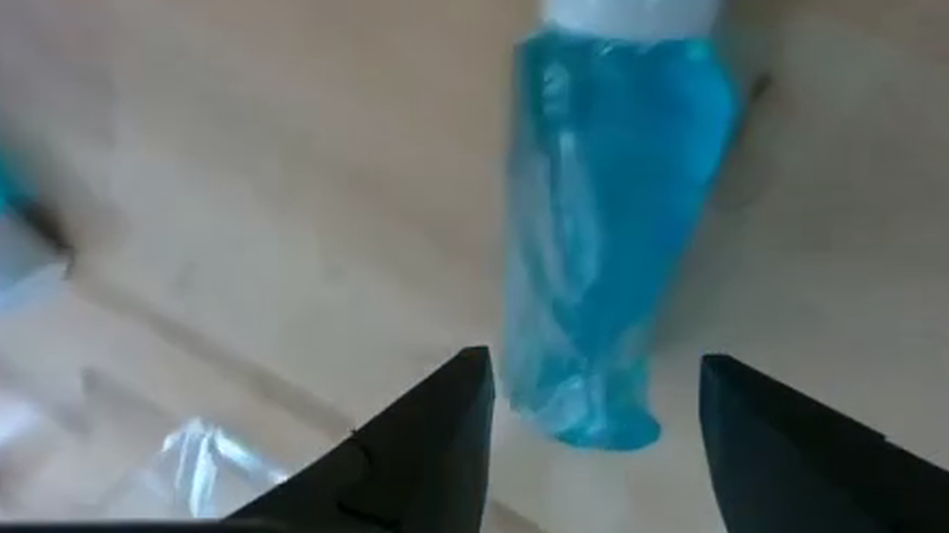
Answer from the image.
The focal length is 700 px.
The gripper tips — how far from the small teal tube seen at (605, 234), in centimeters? Something like 2.6 cm.
